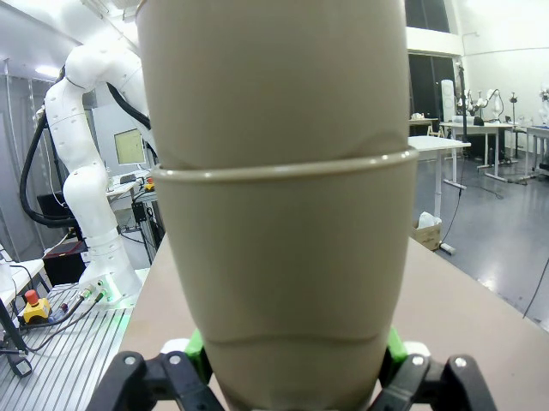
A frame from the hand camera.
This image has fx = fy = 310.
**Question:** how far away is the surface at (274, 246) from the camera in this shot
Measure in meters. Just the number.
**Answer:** 0.066

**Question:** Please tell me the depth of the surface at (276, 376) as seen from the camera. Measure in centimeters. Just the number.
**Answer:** 8.2

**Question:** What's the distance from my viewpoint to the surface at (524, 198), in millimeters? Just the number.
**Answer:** 2309

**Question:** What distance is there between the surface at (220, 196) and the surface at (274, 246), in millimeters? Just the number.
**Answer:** 15

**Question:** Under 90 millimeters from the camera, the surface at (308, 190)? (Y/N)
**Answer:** Y

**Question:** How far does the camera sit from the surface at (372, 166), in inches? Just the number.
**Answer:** 2.4

